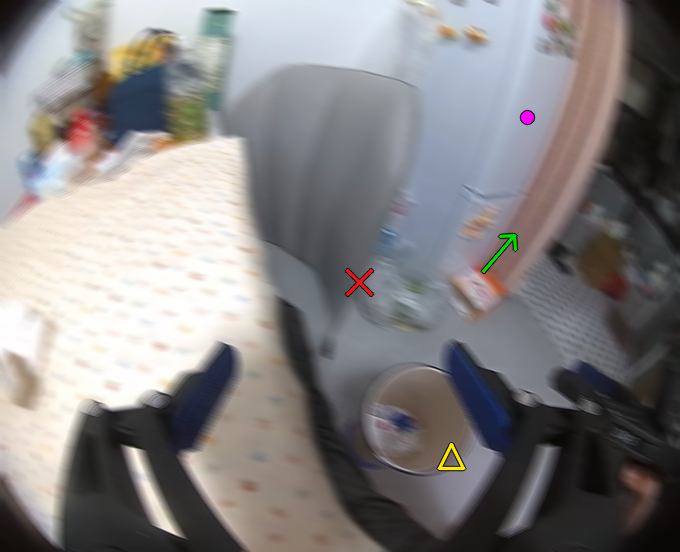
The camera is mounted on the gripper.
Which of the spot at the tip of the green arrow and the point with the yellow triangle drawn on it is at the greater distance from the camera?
The spot at the tip of the green arrow
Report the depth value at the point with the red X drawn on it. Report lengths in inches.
About 19.3 inches
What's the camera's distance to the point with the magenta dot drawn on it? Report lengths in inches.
About 23.1 inches
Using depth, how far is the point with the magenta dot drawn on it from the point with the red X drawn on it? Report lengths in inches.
About 31.4 inches
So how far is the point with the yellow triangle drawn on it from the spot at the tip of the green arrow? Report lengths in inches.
About 42.7 inches
